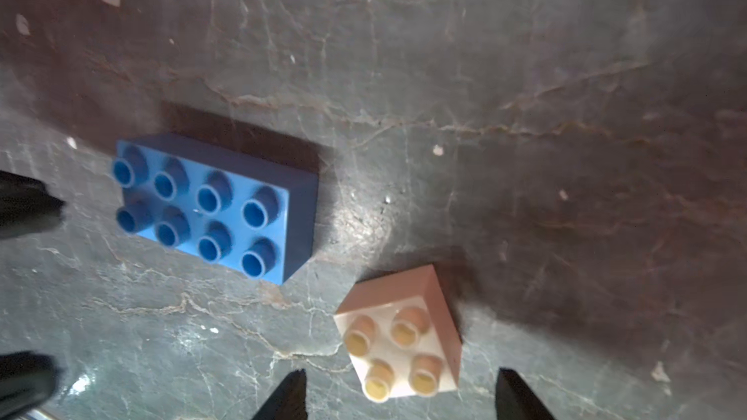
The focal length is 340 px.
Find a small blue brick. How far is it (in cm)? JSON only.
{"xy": [228, 207], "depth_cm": 10.5}
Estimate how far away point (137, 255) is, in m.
0.151
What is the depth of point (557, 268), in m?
0.104
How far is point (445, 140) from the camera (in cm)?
10.2
